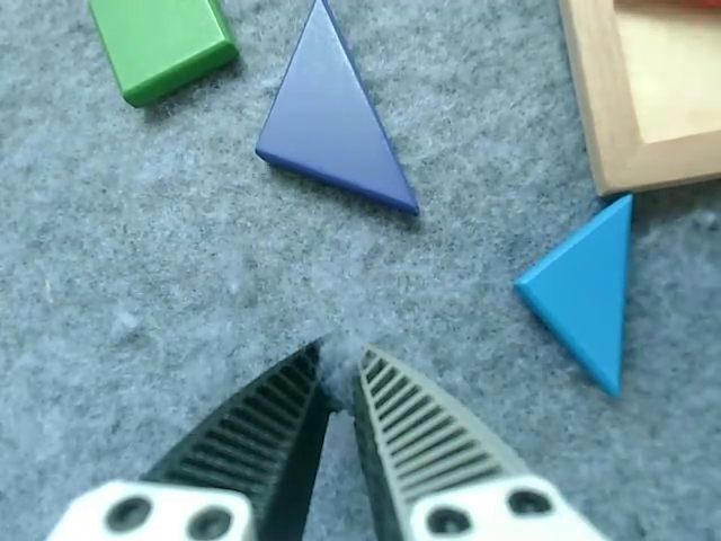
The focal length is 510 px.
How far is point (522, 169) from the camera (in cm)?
13.1
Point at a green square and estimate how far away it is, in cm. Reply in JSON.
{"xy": [163, 46], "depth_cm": 14.2}
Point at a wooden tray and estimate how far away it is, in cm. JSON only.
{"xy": [607, 102], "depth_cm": 12.1}
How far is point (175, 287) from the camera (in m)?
0.144
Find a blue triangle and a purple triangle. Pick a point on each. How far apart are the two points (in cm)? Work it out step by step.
Blue triangle: pixel (586, 287), depth ≈ 11.7 cm
Purple triangle: pixel (332, 125), depth ≈ 13.1 cm
Offset across the image ≈ 7.2 cm
Depth offset = 13.1 - 11.7 = 1.4 cm
Total distance = √(offset across the image² + depth offset²) = √(7.2² + 1.4²) = 7.3 cm
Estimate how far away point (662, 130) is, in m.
0.119
